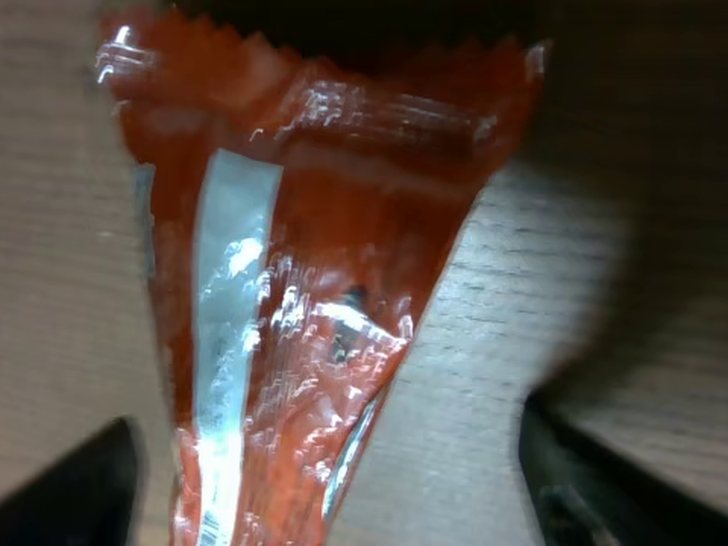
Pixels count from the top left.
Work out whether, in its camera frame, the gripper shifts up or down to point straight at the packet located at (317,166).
up
